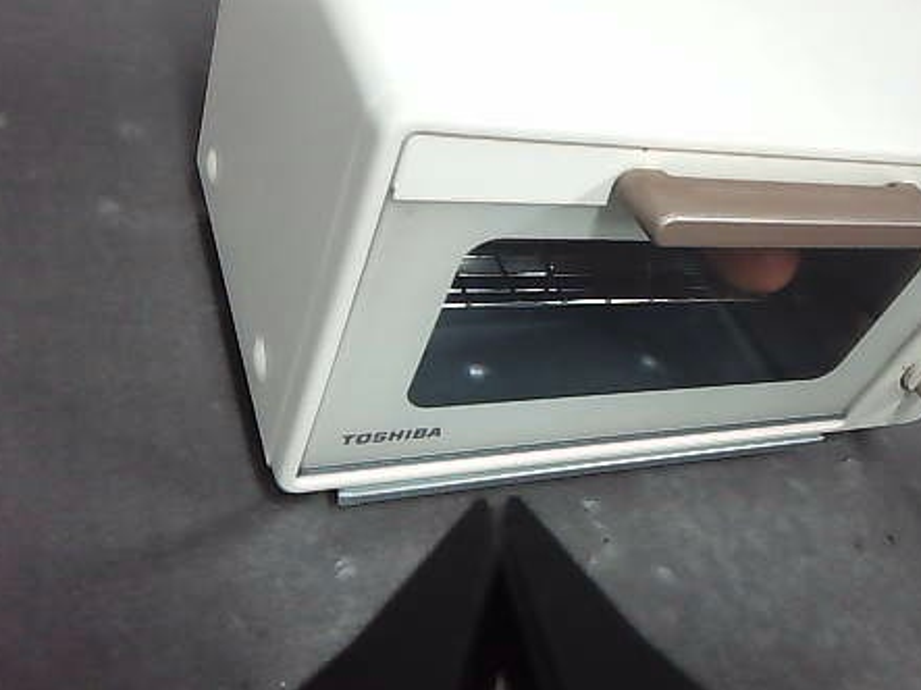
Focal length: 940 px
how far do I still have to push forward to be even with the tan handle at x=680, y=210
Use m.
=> Approx. 0.170 metres.
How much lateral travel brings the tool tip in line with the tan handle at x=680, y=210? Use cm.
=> Right 5.3 centimetres.
